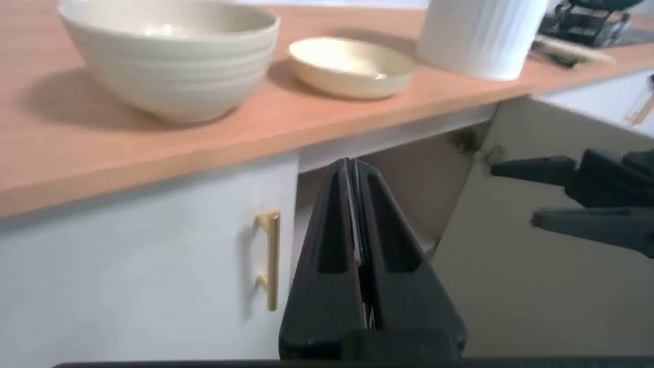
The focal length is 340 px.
the surface at (x=169, y=353) distance to camera: 0.38 m
the surface at (x=653, y=177) to the surface at (x=605, y=232) straight line: 0.09 m
distance camera to the surface at (x=19, y=292): 0.24 m
farther target (the surface at (x=643, y=172), the surface at (x=620, y=219)): The surface at (x=643, y=172)
range to the surface at (x=642, y=180): 0.27 m
distance from camera to the surface at (x=653, y=177): 0.27 m
camera depth of the surface at (x=605, y=232): 0.22 m
